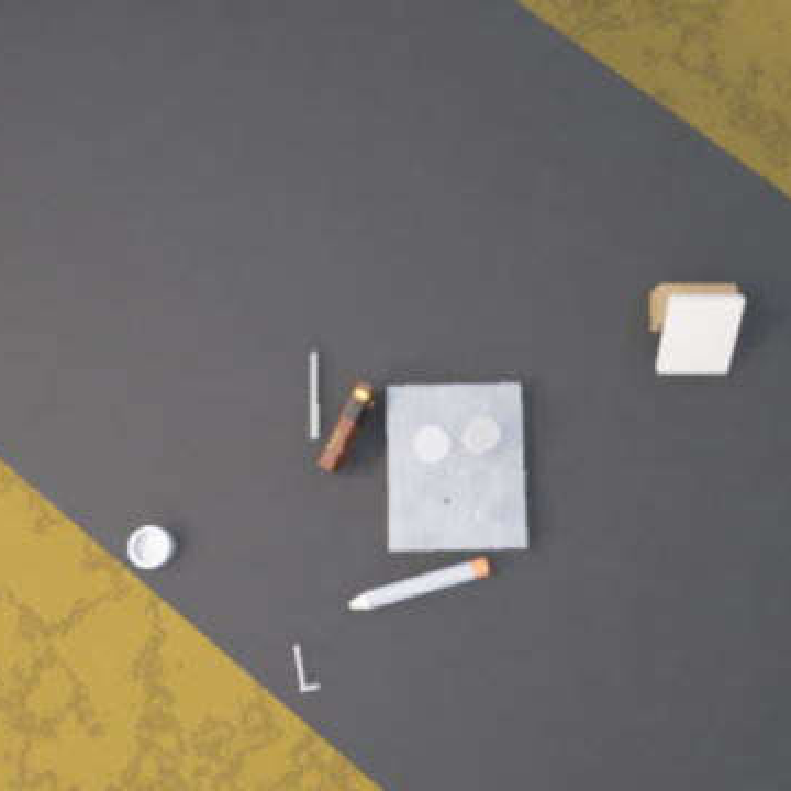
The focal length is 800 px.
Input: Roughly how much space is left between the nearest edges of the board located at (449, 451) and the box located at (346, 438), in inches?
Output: 0.4
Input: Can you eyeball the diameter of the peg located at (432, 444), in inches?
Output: 1.2
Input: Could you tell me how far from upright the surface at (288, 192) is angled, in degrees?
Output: 90
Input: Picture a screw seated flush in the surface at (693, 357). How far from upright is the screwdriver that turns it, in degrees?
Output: 46
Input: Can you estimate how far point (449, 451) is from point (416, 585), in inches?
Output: 4.7
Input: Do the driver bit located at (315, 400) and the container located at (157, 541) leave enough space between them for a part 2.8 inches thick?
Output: Yes
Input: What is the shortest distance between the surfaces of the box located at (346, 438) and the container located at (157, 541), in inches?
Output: 5.8
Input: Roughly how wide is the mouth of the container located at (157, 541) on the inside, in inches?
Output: 1.1
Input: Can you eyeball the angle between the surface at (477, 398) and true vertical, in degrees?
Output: 90
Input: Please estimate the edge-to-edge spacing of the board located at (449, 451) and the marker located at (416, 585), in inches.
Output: 0.3
